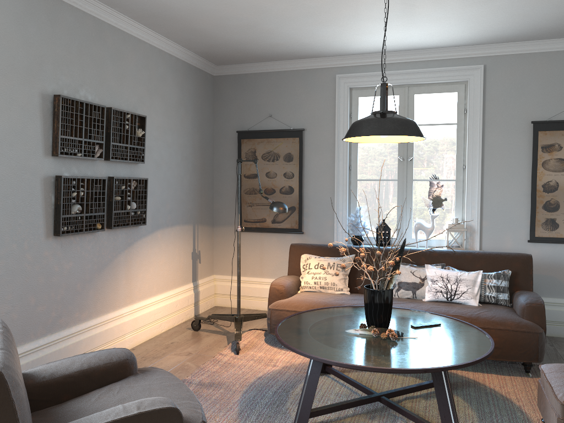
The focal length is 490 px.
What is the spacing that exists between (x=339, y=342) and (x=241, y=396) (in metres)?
0.82

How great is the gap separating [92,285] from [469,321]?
2.84 metres

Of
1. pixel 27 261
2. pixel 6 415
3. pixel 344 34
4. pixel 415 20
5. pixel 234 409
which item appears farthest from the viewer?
pixel 344 34

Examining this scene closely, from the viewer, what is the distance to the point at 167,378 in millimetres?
2342

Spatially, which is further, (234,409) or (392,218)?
(392,218)

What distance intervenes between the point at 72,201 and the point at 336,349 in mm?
2085

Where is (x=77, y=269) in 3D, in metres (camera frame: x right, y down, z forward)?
(-1.49, 0.44, 3.57)

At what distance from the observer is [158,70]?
4.53 meters

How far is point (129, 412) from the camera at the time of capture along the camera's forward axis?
69.9 inches

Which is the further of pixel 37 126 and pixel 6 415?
pixel 37 126

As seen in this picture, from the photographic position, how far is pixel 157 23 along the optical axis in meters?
4.09

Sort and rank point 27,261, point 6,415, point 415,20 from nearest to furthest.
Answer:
point 6,415
point 27,261
point 415,20

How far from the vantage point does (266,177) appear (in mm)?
5401

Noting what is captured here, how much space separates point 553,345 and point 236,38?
3956 millimetres

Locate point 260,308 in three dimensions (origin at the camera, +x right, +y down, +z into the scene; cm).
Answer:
(-24, 112, 548)

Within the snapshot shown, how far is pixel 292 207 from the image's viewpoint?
17.4 ft

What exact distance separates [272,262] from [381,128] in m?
2.98

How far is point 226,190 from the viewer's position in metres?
5.60

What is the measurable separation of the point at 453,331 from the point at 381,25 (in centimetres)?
255

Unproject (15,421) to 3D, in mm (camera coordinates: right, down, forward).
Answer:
(-855, 685, 1568)

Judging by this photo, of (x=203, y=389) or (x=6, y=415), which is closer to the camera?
(x=6, y=415)

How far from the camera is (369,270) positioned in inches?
116

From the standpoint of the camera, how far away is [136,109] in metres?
4.21
